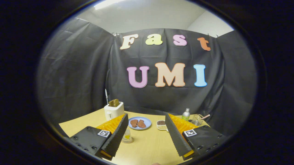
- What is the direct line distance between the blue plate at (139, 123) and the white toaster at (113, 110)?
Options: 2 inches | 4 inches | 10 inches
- 10 inches
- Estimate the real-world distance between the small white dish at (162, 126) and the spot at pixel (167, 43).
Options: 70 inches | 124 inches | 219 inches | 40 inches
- 40 inches
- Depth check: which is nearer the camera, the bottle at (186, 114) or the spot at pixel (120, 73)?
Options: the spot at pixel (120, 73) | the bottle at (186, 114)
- the bottle at (186, 114)
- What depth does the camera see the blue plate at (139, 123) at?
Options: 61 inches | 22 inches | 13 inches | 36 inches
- 22 inches
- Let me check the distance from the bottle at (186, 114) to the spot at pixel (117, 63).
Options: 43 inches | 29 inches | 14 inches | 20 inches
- 43 inches
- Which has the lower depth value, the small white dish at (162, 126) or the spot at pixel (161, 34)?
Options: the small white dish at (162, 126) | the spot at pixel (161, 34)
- the small white dish at (162, 126)
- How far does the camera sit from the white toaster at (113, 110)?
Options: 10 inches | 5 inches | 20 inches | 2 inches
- 20 inches
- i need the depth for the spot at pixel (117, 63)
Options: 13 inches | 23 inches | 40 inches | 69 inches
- 40 inches
